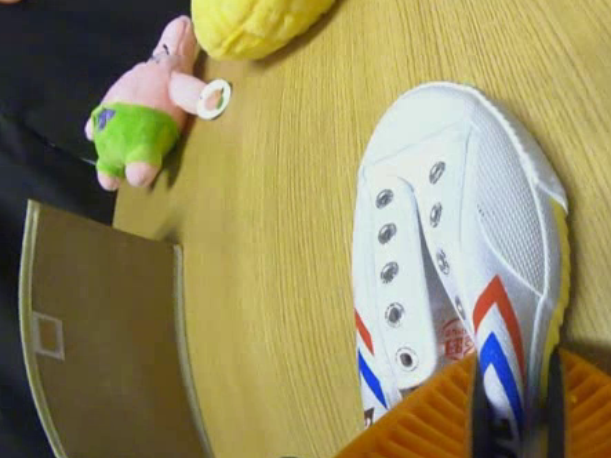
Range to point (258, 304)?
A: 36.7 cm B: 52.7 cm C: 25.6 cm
A
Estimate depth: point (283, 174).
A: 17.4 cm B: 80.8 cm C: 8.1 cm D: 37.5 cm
D
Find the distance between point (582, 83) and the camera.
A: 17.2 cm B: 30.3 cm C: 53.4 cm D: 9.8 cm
A
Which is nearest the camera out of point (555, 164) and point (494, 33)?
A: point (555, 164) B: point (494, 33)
A
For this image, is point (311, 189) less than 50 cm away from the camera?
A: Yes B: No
A
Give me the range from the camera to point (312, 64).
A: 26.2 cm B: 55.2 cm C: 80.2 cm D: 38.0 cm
D
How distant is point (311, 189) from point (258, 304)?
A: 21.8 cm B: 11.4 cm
B
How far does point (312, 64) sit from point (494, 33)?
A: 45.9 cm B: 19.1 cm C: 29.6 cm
B
